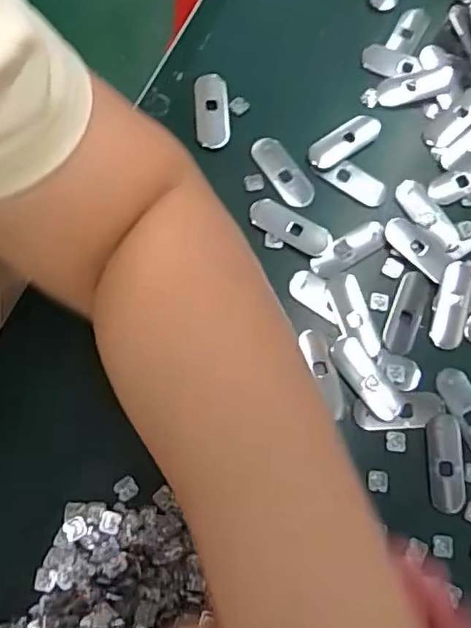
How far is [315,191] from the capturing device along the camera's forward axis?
34.9 centimetres

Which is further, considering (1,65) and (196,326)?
(196,326)

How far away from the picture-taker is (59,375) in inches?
19.93

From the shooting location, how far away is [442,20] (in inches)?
14.78

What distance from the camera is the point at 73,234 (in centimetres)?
22.8

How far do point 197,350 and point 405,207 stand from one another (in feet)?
0.614

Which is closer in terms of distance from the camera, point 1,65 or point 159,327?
point 1,65

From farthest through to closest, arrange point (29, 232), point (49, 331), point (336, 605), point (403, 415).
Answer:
point (49, 331), point (403, 415), point (29, 232), point (336, 605)

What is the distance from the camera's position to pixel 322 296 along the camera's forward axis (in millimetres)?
333

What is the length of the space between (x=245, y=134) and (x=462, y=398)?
20.2cm

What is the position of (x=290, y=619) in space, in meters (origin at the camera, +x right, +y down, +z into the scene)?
(0.016, 0.088, 0.170)

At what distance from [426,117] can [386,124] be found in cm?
2.6

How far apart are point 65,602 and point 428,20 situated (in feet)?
1.325

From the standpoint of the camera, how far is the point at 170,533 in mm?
294

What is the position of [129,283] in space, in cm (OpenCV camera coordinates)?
(-4.2, -1.2, 23.2)

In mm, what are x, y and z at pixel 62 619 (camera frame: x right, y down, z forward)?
(-82, 144, 280)

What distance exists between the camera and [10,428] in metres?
0.475

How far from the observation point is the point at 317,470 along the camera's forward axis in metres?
0.197

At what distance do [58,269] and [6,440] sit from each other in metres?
0.272

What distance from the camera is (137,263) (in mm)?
232

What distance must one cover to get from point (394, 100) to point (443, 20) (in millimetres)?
66

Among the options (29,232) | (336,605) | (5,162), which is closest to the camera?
(336,605)

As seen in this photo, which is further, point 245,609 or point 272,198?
point 272,198
